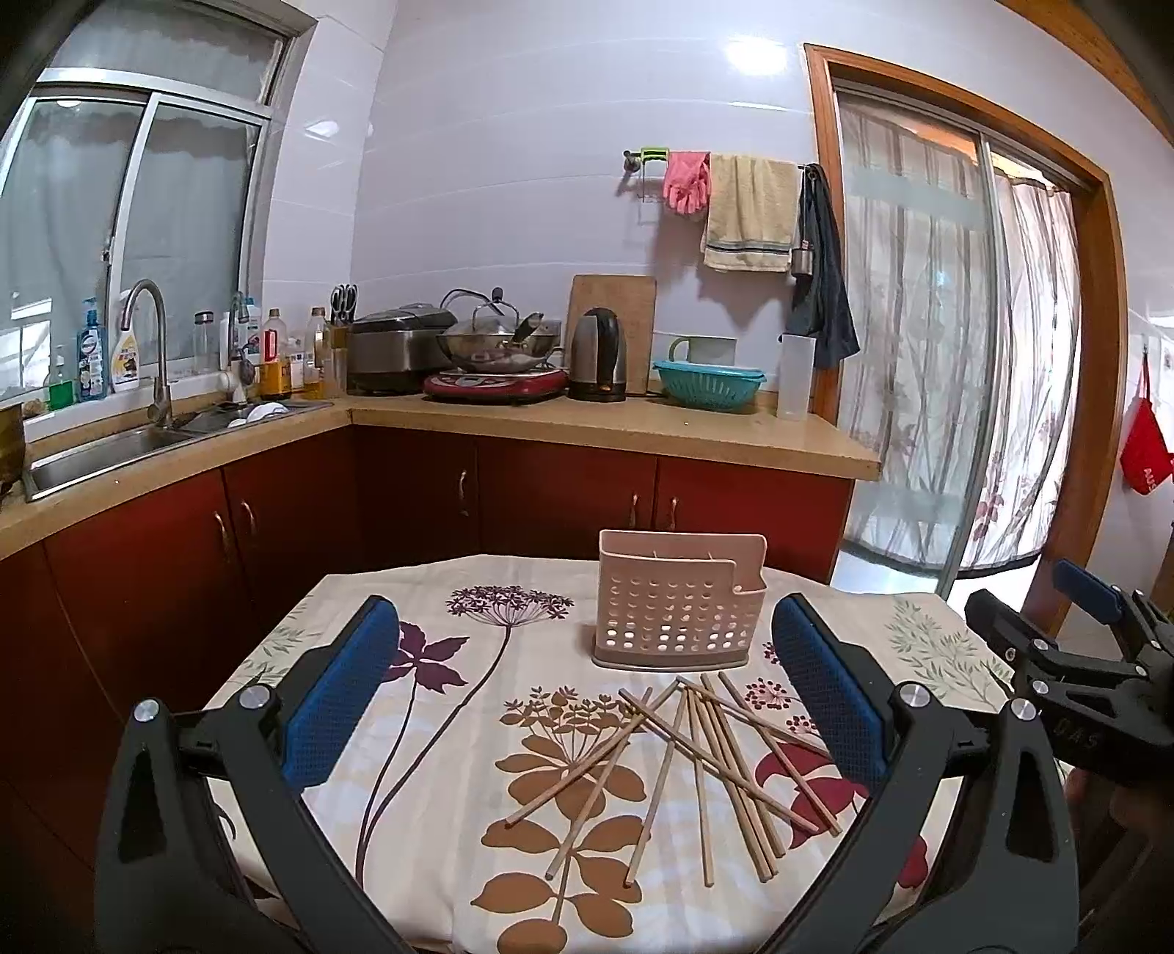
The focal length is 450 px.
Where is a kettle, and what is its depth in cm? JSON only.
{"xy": [599, 353], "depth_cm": 105.5}
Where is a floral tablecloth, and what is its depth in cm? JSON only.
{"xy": [441, 734], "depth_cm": 35.7}
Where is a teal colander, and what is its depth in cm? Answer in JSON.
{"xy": [709, 382], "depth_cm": 102.0}
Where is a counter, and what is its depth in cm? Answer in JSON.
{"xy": [588, 426], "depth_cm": 81.2}
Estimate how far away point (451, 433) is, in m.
0.902
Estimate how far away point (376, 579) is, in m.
0.612
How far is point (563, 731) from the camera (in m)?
0.378
